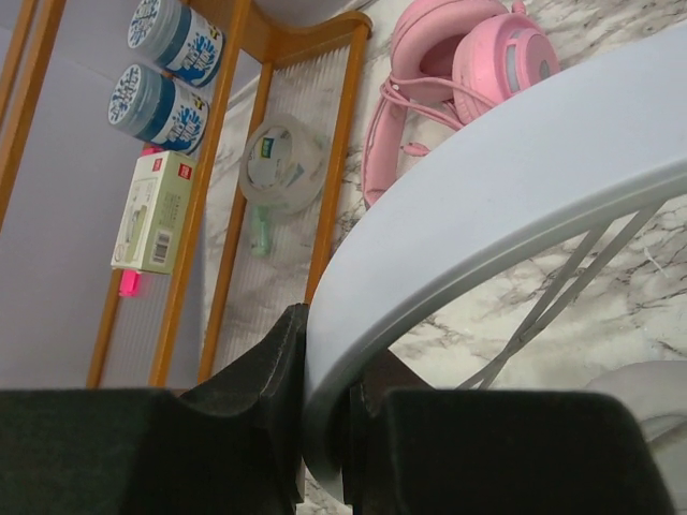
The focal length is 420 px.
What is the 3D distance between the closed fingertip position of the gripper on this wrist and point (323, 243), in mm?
316

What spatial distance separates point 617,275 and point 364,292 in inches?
11.82

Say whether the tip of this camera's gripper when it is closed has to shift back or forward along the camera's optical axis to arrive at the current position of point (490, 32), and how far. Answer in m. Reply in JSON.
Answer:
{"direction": "forward", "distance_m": 0.149}

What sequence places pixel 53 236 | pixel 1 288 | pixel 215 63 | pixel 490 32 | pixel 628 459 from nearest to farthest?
pixel 628 459 < pixel 490 32 < pixel 215 63 < pixel 1 288 < pixel 53 236

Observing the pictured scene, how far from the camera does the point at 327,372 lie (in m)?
0.080

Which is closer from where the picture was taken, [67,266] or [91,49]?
[67,266]

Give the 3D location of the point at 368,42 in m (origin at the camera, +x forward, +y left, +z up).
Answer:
(0.519, -0.027, 0.274)

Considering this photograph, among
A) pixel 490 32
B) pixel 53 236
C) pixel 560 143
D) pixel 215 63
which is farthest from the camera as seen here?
pixel 53 236

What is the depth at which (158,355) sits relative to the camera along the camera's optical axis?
1.210 ft

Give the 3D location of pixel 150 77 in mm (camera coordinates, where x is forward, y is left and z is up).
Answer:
(368, 173, 163)

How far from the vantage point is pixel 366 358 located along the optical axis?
0.251 ft

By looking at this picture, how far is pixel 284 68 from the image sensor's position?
0.602 metres

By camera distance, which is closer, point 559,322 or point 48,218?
point 559,322

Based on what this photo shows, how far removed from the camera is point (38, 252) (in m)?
0.512

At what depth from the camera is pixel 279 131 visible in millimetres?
505

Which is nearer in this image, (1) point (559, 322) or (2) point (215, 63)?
(1) point (559, 322)

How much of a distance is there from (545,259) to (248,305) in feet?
1.189

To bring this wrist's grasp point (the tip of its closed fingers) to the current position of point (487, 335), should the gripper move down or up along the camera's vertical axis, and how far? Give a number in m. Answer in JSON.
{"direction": "down", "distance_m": 0.043}

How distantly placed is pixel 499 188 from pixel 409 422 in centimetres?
4.1

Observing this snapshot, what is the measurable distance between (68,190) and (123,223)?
9.31 inches

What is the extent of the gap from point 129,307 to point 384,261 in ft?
1.423

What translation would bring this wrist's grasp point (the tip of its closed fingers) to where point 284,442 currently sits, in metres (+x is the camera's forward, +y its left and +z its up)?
(-0.067, 0.005, -0.017)

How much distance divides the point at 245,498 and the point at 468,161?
6.2 centimetres

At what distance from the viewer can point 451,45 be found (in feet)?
1.171

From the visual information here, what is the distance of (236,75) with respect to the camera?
2.177 feet

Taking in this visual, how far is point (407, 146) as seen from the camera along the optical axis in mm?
376

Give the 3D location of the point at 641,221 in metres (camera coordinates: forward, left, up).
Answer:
(0.299, -0.211, 0.030)
